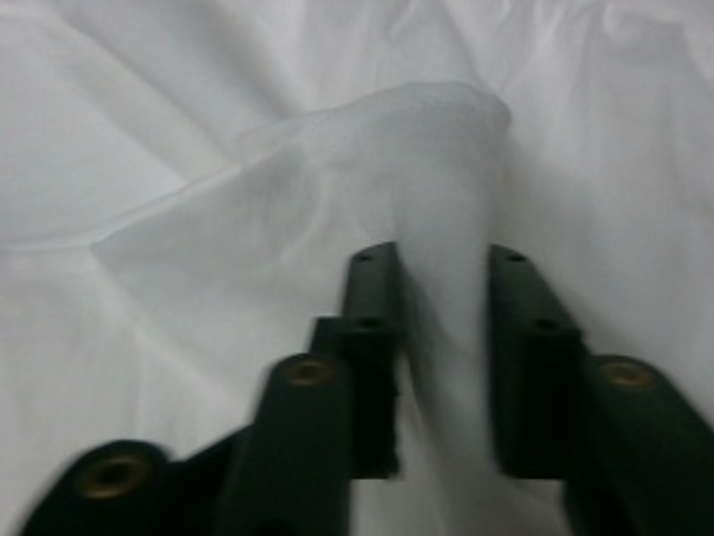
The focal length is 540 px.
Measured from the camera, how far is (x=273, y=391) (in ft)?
0.23

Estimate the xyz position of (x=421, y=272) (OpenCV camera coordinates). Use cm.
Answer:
(1.4, 0.1, 11.3)

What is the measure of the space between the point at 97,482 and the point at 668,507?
0.197 feet

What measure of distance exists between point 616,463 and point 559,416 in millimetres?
19

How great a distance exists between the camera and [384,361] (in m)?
0.08

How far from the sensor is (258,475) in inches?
2.26

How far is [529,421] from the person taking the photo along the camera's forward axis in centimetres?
7.8

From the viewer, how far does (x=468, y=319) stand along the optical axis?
0.319 feet

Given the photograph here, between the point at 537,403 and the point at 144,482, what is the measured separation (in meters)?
0.05

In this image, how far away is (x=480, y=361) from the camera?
0.09 m

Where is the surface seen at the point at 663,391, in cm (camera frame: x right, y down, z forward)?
(3.9, 1.6, 6.7)

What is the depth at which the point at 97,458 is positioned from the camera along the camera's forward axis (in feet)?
0.21

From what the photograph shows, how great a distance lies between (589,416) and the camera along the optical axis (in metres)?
0.07

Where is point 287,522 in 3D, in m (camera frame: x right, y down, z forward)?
(-0.007, 0.024, 0.051)

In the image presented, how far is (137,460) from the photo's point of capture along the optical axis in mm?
63
